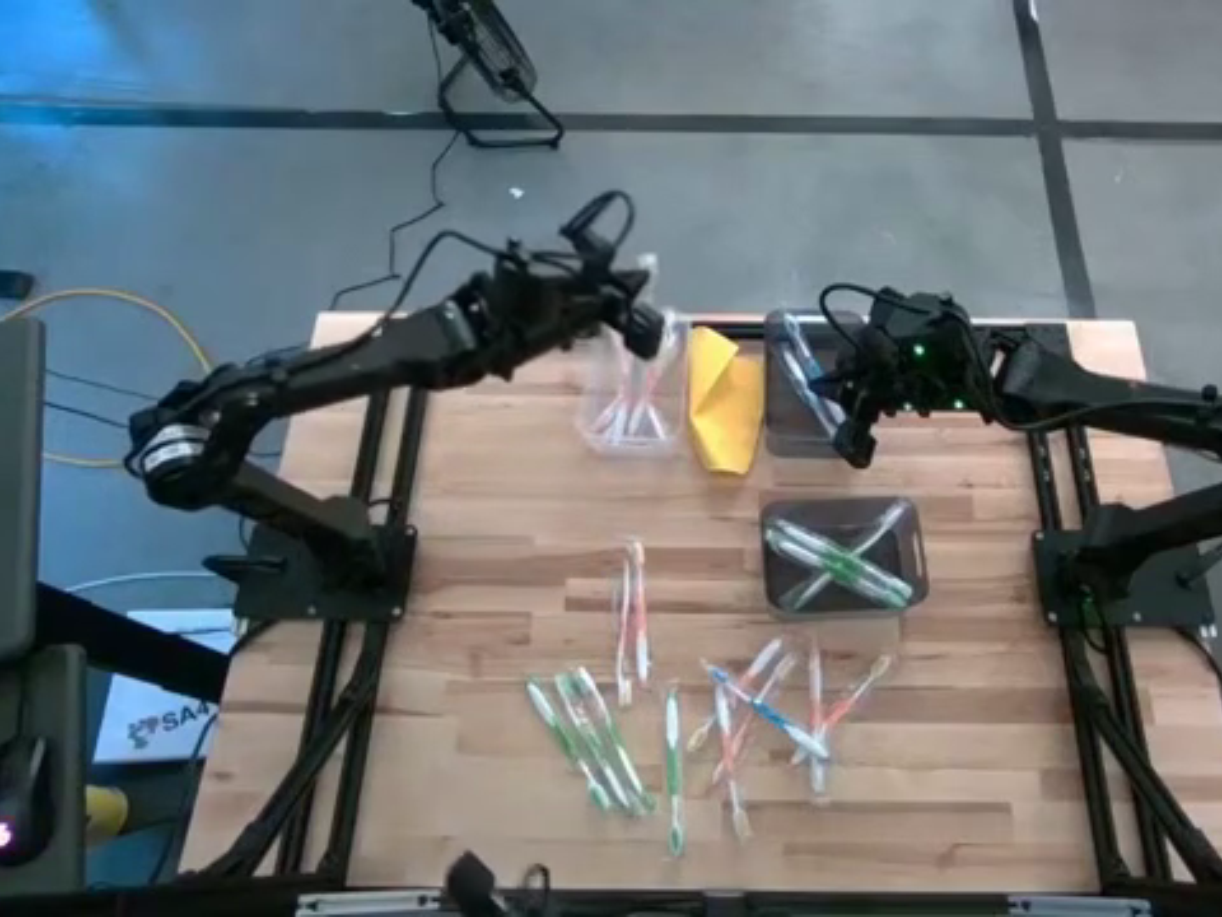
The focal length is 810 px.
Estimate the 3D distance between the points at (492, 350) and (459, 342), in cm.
3.0
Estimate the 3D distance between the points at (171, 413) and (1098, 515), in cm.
93.9
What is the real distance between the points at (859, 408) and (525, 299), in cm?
36.7
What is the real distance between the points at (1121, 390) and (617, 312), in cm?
49.4
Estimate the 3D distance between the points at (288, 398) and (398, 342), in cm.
10.3
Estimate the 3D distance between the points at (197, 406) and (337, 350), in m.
0.13
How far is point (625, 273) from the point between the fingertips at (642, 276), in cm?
3.0
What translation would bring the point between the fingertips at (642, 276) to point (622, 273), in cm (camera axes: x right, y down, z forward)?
-2.0, 0.3, -2.6
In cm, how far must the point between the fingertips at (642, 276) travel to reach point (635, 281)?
3.4
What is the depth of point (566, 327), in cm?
81.5
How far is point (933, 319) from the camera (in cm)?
76.1
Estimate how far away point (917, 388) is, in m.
0.83
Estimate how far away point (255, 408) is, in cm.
66.3
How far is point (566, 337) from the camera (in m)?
0.82
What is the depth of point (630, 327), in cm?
82.9
